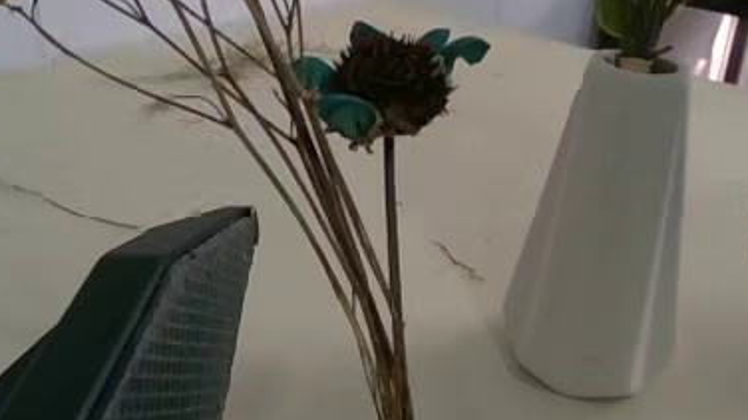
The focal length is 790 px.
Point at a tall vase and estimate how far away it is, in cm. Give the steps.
Pixel: (589, 305)
Edges: (585, 397), (604, 55)
Span in the image = √((604 − 585)² + (397 − 55)²) = 343 px
Actual span ≈ 14.3 cm
Depth = focal length × actual span / span in the image = 790 × 14.3 / 343 = 32.9 cm
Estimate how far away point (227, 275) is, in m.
0.092
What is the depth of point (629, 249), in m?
0.313
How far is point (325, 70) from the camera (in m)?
0.186
